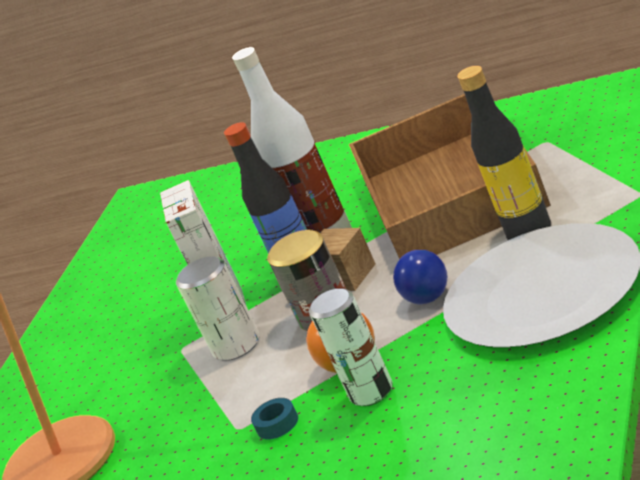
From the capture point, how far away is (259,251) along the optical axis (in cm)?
215.8

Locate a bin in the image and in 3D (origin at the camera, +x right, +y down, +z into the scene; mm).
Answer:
(429,177), at (154, -88, 2142)

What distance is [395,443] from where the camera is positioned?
65.22 inches

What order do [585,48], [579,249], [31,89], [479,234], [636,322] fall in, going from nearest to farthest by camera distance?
[636,322] < [579,249] < [479,234] < [585,48] < [31,89]

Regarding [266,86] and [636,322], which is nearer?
[636,322]

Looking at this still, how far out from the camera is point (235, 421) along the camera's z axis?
5.948 ft

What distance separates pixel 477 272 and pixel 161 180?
2.616ft

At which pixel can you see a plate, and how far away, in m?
(541, 284), 1.802 m

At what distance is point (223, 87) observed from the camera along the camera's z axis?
15.129ft

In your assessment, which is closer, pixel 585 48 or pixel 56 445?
pixel 56 445

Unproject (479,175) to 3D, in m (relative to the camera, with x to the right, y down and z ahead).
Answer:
(0.219, -0.088, 2.091)

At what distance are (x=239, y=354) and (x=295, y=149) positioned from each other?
11.03 inches

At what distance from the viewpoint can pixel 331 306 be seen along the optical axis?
1.681 m

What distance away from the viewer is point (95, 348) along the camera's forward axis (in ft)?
6.896

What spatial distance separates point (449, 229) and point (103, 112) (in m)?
3.028

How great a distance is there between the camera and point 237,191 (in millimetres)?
2355

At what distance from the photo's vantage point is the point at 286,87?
4.419 meters

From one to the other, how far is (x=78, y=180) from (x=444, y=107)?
2414 mm

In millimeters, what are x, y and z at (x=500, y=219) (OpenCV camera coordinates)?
(226, -26, 1906)
